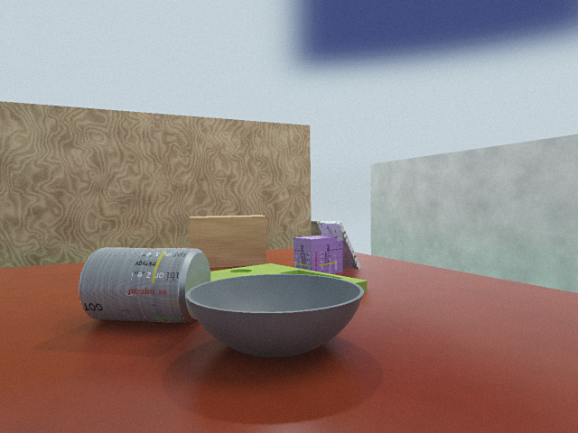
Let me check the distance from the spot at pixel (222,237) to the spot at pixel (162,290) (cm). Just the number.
37.4
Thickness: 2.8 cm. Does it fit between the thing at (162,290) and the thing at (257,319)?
no
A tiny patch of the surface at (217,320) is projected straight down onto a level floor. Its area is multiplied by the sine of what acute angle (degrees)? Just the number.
24
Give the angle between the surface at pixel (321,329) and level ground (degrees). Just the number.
58
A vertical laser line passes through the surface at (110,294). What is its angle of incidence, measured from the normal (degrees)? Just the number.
86
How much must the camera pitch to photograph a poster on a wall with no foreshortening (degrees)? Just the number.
2
